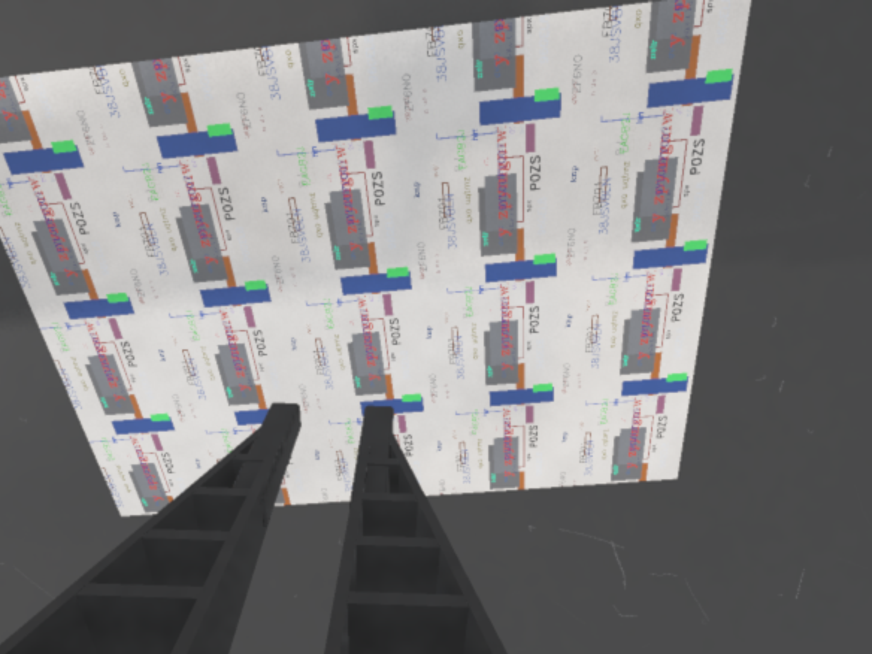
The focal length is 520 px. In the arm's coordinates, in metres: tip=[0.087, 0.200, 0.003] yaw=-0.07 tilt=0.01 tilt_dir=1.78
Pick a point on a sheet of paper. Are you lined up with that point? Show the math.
Sheet of paper: pixel (375, 244)
Where the gripper would land: (363, 301)
Error right in the picture ≈ 0.005 m
Error up in the picture ≈ 0.025 m
Picture right, in the arm's axes = (cos(yaw), sin(yaw)) = (cos(-0.07), sin(-0.07)) = (0.998, -0.070)
Picture up, in the arm's axes = (-sin(yaw), cos(yaw)) = (0.070, 0.998)
Move = error right * picture right + error up * picture up = 0.005 * (0.998, -0.070) + 0.025 * (0.070, 0.998) = (0.007, 0.025) m
New position = tip + move = (0.087, 0.200) + (0.007, 0.025) = (0.094, 0.225) m
Distance to move = sqrt(0.007^2 + 0.025^2) = 0.026 m
Lined up (within 0.02 m)? 0.026 >= 0.02, so no
